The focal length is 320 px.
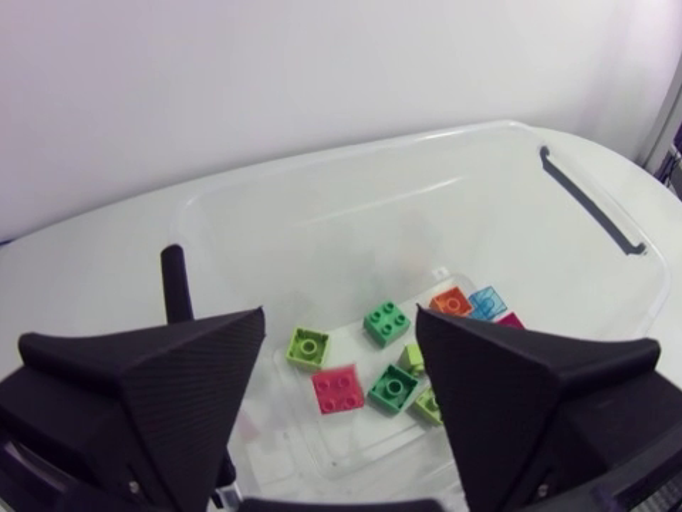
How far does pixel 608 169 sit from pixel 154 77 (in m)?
0.859

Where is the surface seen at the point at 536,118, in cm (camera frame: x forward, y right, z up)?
(61.4, 46.8, 31.7)

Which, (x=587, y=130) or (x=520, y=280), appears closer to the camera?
(x=520, y=280)

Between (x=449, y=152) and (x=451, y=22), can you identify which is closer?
(x=449, y=152)

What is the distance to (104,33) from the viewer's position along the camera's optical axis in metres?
0.235

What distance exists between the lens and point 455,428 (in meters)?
0.073

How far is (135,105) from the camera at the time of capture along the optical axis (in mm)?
330

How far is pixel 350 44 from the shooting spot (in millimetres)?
377

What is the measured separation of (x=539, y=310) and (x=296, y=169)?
12.19 inches

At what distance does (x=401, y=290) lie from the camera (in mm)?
309

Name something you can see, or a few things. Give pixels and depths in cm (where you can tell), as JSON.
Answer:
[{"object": "lime brick", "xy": [310, 343], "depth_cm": 27.3}, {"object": "pink-red brick", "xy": [337, 387], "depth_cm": 24.7}, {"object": "black strip", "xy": [588, 205], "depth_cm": 19.4}, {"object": "green brick", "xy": [387, 323], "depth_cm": 28.6}, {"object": "clear container", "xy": [323, 185]}]

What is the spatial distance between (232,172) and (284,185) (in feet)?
1.042

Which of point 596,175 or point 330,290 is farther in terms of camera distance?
point 596,175

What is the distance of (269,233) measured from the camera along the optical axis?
196mm

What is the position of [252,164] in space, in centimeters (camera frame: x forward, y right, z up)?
(47.6, -13.9, 14.2)

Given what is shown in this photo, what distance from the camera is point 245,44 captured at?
0.329 m

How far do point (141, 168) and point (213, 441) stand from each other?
46.1cm

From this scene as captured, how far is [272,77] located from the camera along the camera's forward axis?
1.247 feet
